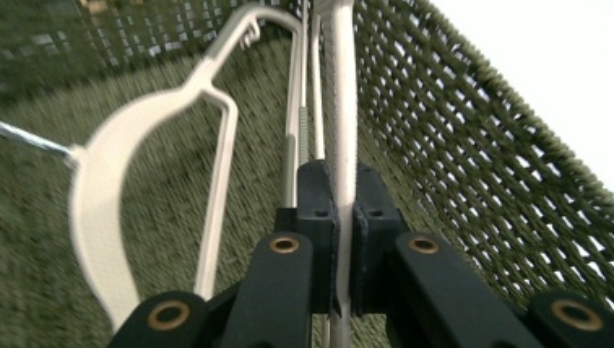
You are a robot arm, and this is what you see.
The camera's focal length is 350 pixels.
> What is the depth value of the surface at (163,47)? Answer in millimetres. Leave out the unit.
287
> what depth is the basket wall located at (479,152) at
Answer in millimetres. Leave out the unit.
211
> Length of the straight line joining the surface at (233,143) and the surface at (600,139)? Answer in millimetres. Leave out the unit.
361
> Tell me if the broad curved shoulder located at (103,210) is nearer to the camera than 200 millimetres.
yep
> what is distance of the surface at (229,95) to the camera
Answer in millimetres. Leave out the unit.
288
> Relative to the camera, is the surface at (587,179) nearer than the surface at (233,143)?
yep
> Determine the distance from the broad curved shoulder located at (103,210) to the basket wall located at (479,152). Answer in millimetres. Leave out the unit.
205
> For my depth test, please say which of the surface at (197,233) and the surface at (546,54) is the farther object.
surface at (546,54)
